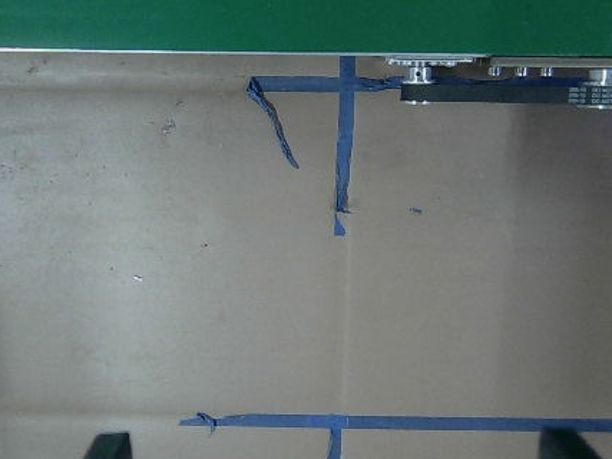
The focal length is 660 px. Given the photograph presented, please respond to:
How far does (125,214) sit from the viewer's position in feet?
1.478

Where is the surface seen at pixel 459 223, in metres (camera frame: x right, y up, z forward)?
(0.104, 0.005, 0.454)

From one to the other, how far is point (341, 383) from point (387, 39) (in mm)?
246

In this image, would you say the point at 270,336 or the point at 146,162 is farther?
the point at 270,336

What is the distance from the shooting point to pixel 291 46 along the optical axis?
358mm

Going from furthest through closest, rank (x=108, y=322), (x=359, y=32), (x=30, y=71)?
(x=108, y=322) > (x=30, y=71) > (x=359, y=32)

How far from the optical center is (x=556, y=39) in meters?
0.359

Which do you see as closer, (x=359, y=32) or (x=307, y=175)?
(x=359, y=32)

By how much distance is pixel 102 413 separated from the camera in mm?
484

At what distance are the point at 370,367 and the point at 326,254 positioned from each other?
8.9 cm

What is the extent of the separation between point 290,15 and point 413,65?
7.7 centimetres

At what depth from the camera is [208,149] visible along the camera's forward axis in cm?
44.1

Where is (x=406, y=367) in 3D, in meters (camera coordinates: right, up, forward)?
(0.071, -0.098, 0.477)

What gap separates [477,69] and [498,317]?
182mm

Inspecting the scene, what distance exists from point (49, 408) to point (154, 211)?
6.60 inches

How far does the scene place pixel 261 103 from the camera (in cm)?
43.4

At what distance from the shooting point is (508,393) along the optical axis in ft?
1.583

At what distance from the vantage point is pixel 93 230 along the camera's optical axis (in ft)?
1.485

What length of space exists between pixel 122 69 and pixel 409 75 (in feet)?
0.611

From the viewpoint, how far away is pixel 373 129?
1.440 feet

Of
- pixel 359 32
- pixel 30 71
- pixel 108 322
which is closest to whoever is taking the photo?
pixel 359 32

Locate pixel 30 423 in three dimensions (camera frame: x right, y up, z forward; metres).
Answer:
(-0.201, -0.142, 0.486)
